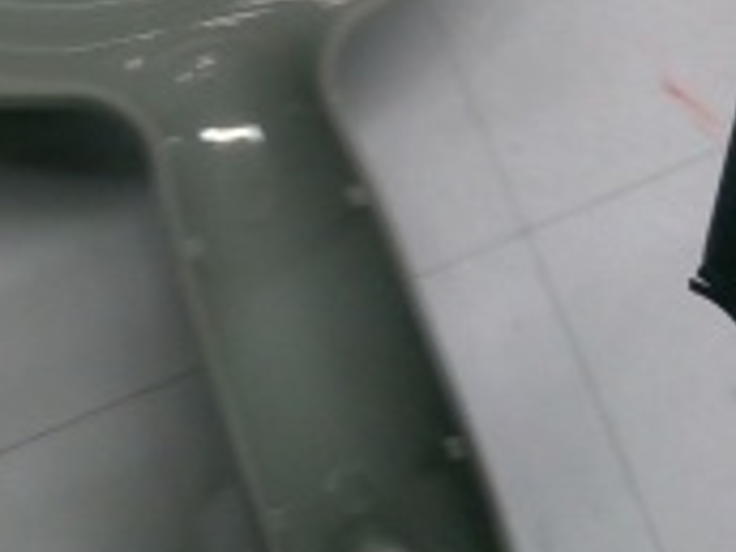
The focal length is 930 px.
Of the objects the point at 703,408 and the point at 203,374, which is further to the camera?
the point at 703,408

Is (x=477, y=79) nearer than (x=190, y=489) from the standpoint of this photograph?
No

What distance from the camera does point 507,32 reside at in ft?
0.548

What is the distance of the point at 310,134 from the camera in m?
0.147

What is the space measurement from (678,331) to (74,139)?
0.109 meters

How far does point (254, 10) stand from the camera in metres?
0.153

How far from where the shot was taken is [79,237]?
0.468 feet

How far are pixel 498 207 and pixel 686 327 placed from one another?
0.131ft

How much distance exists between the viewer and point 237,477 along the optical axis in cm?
14.5

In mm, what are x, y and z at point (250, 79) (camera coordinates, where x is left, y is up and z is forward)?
(19, 32, 148)

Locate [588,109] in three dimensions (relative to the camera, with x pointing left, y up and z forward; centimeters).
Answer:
(-3.9, 3.0, 16.9)

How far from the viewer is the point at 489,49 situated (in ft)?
0.544

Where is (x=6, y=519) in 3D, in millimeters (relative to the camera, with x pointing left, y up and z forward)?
(54, -36, 135)

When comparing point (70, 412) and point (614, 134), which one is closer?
point (70, 412)

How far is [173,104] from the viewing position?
0.144 meters

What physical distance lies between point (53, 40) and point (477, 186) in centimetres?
7.5

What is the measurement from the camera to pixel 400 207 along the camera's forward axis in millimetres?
158

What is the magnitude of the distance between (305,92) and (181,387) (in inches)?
2.00

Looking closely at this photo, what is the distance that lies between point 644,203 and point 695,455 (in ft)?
0.146

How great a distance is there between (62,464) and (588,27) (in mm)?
118

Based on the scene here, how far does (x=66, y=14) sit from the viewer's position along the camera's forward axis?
14.6cm
